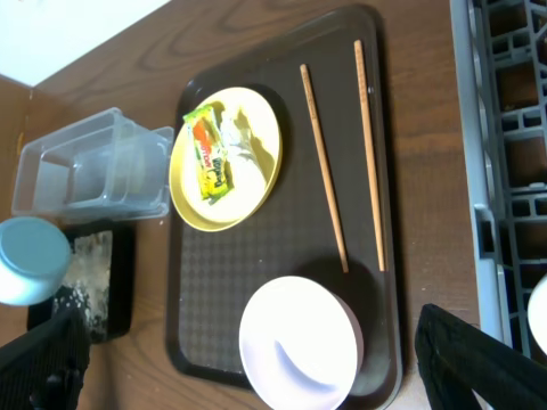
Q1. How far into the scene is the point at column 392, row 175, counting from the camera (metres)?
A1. Approx. 0.353 meters.

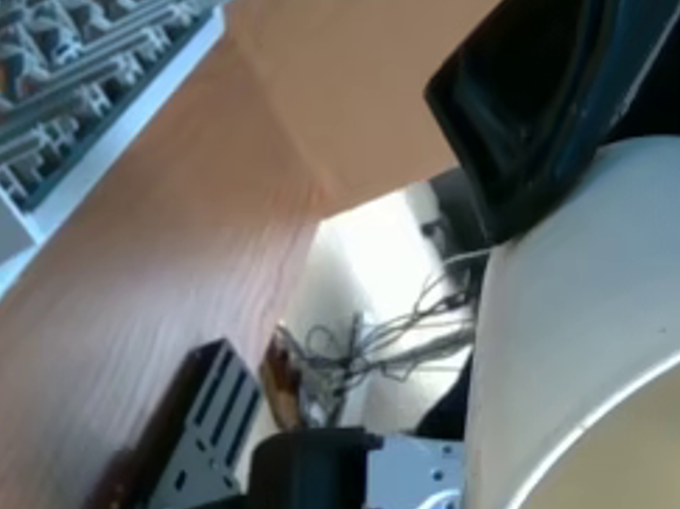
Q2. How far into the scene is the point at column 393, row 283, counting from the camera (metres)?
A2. Approx. 3.232 meters.

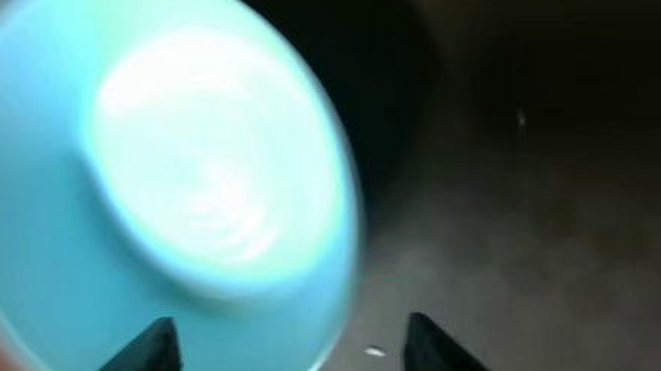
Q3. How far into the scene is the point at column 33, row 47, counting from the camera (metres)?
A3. Approx. 0.120 meters.

